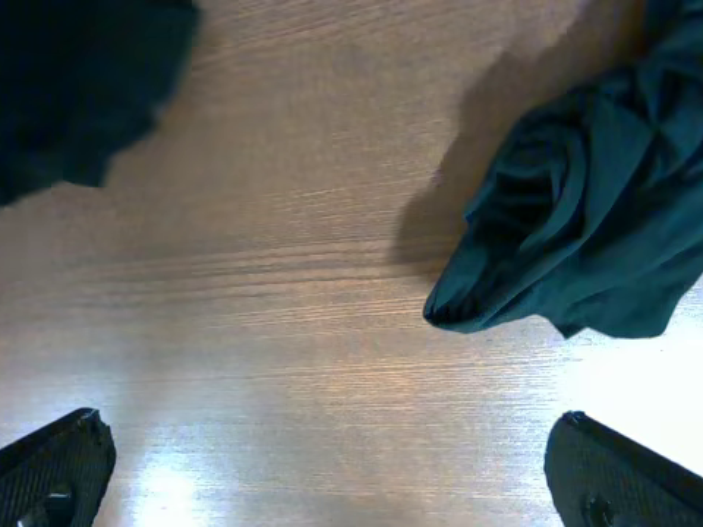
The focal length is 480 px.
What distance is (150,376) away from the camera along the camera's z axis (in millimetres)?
406

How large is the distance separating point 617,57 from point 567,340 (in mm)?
185

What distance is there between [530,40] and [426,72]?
0.07m

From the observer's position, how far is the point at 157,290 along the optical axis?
38.9 centimetres

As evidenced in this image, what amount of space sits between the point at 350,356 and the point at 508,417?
12.4 centimetres

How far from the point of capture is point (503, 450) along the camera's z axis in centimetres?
36.0

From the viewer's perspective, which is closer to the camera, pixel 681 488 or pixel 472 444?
pixel 681 488

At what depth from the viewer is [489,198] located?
0.30 m

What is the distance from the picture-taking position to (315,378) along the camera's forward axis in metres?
0.38

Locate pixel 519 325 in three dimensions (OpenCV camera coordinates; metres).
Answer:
(0.118, 0.044, 0.341)

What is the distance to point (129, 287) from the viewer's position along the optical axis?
39.4cm

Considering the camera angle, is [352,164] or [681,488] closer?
[681,488]

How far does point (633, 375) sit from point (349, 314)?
0.20 m

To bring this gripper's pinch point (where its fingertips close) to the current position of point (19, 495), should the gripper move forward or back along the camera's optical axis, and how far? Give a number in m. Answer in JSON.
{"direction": "back", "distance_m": 0.028}

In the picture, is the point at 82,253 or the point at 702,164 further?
the point at 82,253

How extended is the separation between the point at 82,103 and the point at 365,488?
0.36 meters

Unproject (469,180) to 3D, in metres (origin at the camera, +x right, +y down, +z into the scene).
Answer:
(0.080, -0.057, 0.329)

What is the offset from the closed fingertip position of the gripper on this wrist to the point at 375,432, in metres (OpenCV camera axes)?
(0.024, 0.099, 0.282)

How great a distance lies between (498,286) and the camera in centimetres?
27.8

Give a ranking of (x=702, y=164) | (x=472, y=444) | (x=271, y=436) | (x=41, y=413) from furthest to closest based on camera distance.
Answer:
(x=41, y=413)
(x=271, y=436)
(x=472, y=444)
(x=702, y=164)

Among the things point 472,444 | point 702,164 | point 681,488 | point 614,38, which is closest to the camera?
point 681,488

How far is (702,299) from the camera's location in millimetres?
317

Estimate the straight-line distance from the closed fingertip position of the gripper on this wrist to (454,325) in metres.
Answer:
0.21

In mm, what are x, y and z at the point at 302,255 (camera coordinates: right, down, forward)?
(-38, -6, 361)

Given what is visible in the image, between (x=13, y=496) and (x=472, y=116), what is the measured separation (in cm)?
31.6

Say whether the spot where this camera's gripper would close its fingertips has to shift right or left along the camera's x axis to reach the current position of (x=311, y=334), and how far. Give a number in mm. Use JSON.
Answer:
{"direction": "left", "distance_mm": 27}

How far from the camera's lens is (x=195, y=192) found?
0.37 m
